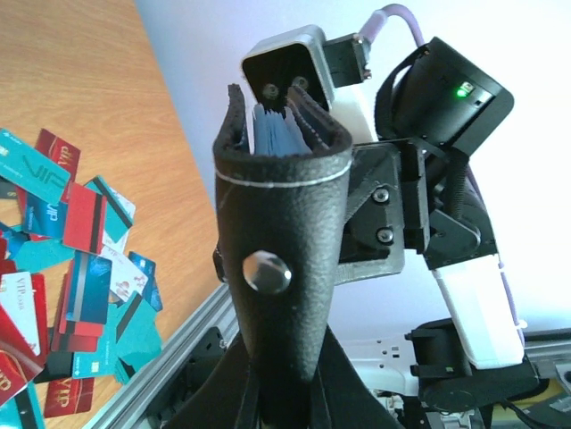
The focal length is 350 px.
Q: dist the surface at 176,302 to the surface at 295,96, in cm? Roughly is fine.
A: Best guess: 54 cm.
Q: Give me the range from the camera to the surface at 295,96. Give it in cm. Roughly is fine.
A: Its depth is about 8 cm.
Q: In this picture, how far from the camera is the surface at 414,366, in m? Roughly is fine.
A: The surface at 414,366 sits about 0.41 m away.
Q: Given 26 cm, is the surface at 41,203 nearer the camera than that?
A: No
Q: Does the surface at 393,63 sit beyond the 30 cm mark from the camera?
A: Yes
